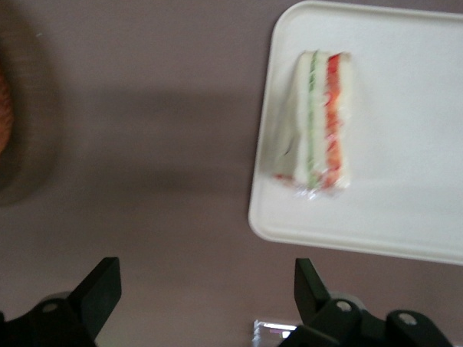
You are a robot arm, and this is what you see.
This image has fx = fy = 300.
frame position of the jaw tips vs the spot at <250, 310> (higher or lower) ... Higher
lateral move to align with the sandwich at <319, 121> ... Right 9.4 cm
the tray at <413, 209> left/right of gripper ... Right
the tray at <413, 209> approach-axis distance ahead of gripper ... 18.4 cm
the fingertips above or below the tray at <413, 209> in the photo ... Below
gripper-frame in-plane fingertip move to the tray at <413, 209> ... Right 22.9 cm and down 2.9 cm
